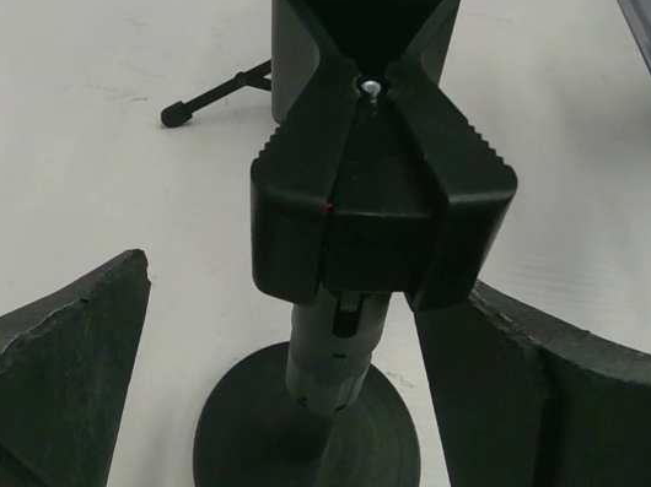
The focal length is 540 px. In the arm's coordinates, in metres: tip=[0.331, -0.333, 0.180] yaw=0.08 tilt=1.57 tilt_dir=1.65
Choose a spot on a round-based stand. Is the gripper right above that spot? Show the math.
Round-based stand: at (242, 447)
Going straight down, the gripper lands at: (281, 422)
Gap right in the picture ≈ -0.018 m
Gap up in the picture ≈ -0.011 m
Picture right, in the arm's axes = (cos(yaw), sin(yaw)) = (cos(0.08), sin(0.08)) = (0.997, 0.080)
Picture up, in the arm's axes = (-sin(yaw), cos(yaw)) = (-0.080, 0.997)
Move = gap right × picture right + gap up × picture up = -0.018 × (0.997, 0.080) + (-0.011) × (-0.080, 0.997) = (-0.017, -0.012) m
New position = tip + move = (0.331, -0.333) + (-0.017, -0.012) = (0.314, -0.345) m
Length of the move = √((-0.017)² + (-0.012)²) = 0.021 m
Lined up (within 0.02 m)? 0.021 ≥ 0.02, so no
